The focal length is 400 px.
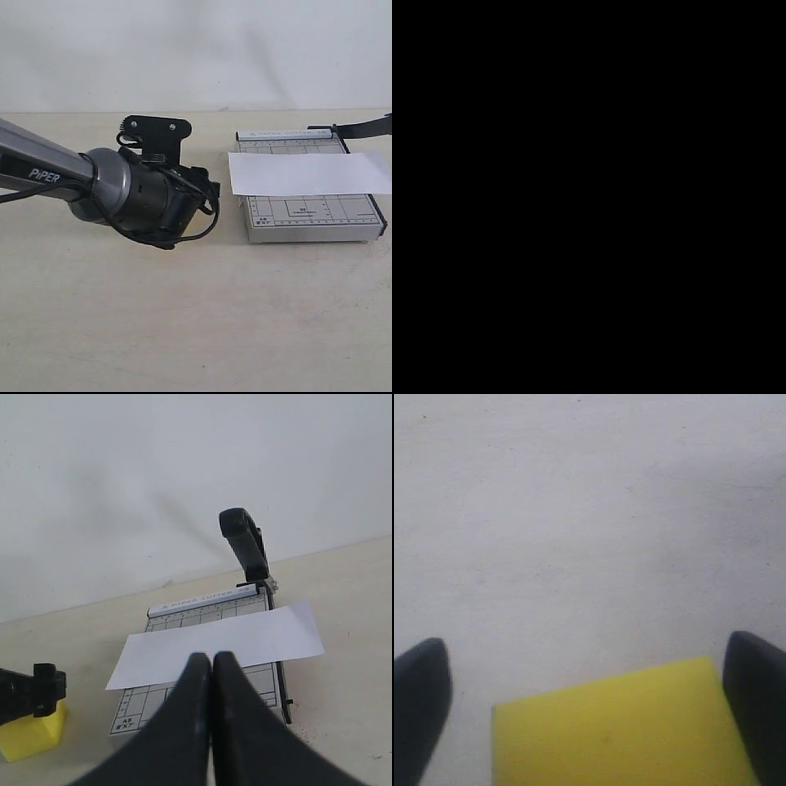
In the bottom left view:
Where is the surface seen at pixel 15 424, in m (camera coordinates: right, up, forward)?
(-0.268, 0.246, 0.606)

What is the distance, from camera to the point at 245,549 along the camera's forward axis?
11.81 inches

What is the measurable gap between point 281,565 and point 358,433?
9.07 inches

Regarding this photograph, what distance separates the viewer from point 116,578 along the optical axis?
74.3cm

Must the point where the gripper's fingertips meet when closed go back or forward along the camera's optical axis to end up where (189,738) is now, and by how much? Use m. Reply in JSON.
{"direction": "back", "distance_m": 0.047}

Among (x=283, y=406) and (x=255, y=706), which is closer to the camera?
(x=255, y=706)

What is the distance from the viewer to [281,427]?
560mm

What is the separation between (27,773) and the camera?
1.531 feet

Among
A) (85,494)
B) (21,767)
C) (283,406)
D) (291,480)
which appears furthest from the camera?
(85,494)

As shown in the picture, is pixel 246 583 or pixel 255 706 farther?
pixel 246 583

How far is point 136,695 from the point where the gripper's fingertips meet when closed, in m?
0.35

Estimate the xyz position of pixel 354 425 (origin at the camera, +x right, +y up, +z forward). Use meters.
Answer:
(0.221, 0.229, 0.546)

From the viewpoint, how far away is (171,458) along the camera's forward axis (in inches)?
23.78

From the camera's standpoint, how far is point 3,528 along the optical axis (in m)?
0.71

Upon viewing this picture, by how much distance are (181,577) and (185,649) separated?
0.25 metres

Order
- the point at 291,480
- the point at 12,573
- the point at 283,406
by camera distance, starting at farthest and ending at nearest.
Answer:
the point at 12,573
the point at 291,480
the point at 283,406

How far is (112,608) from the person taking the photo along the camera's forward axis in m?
0.74

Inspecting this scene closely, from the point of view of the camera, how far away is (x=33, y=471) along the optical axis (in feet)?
2.11

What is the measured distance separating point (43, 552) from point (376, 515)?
0.57m

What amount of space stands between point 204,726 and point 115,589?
2.278ft

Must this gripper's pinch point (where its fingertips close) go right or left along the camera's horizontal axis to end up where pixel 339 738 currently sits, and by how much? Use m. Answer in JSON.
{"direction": "right", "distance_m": 0.125}

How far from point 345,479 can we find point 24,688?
1.650 ft

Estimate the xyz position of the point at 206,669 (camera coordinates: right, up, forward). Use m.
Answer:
(0.003, -0.020, 0.104)

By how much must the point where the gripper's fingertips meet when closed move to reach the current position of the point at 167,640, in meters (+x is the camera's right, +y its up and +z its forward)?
(-0.041, -0.039, 0.405)

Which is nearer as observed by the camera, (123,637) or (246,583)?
(246,583)

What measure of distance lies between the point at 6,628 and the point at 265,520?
0.55m

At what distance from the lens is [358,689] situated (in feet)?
1.33
